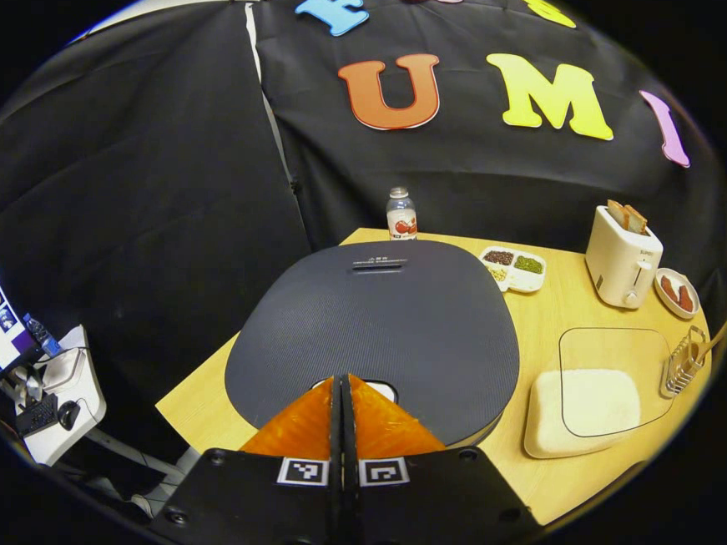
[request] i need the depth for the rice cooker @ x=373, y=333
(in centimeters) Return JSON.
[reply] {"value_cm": 17.3}
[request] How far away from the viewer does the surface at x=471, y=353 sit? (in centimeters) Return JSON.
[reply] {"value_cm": 14.8}
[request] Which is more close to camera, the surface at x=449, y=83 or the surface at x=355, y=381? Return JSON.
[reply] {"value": "surface at x=355, y=381"}
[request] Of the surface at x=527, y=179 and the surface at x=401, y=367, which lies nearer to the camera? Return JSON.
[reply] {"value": "surface at x=401, y=367"}
